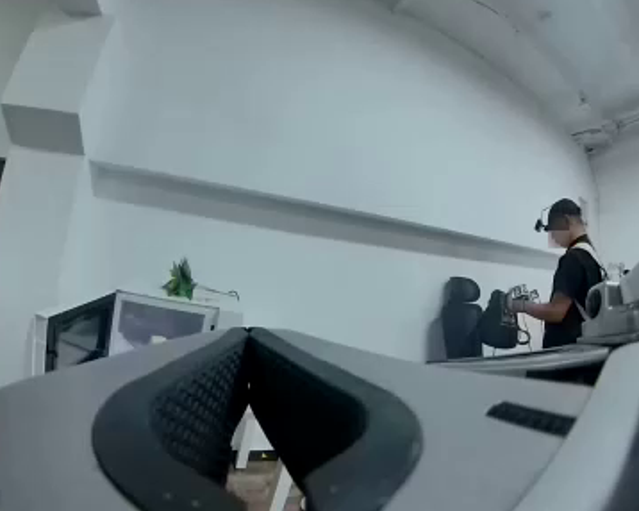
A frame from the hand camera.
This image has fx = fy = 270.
Length of the straight line joining point <225, 108> and the microwave at pixel <122, 327>? Report lengths in inches.
As the crow flies, point <225, 108> to the microwave at pixel <122, 327> is 39.9 inches.
Which has more distance from the camera: the microwave at pixel <122, 327> or point <265, 100>?
Comparing the microwave at pixel <122, 327> and point <265, 100>, the more distant object is point <265, 100>.
What's farther from the viewpoint: point <100, 133> or point <282, 245>?
Of point <100, 133> and point <282, 245>, the camera is farther from point <282, 245>.
Point <225, 108> and point <45, 120>: which is further from the camera?
Comparing how far point <225, 108> and point <45, 120> are from the camera, the farther is point <225, 108>.
I want to know how far point <186, 18> is from the camera. Report lengths in inches.
The distance between the lens and point <186, 18> is 37.1 inches.
